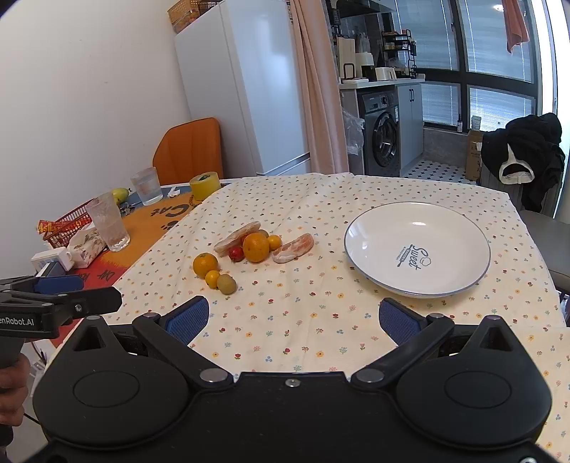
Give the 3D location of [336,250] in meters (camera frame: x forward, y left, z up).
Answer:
(0.402, -0.065, -0.022)

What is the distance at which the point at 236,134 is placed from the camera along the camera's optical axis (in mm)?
1144

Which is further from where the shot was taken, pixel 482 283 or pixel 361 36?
pixel 361 36

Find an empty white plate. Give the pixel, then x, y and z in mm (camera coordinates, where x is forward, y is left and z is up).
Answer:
(378, 249), at (374, -123, -20)

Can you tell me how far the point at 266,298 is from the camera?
1.122ft

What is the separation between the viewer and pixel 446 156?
93.45 inches

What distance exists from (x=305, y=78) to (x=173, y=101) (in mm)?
734

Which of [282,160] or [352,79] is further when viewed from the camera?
[352,79]

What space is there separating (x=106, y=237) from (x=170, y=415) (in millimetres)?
611

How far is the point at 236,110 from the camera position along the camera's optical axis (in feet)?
3.491

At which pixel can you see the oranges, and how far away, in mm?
[255, 246], 392 mm

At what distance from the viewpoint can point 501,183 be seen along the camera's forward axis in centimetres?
91.6

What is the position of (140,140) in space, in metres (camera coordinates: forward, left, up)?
(1.185, 0.819, 0.508)

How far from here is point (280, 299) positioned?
33.6cm

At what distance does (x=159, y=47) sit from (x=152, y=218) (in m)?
1.131

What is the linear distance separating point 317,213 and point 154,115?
1216mm

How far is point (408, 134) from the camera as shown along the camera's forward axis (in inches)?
85.42

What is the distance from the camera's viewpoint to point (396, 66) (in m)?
2.213

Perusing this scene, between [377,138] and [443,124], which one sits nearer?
[377,138]
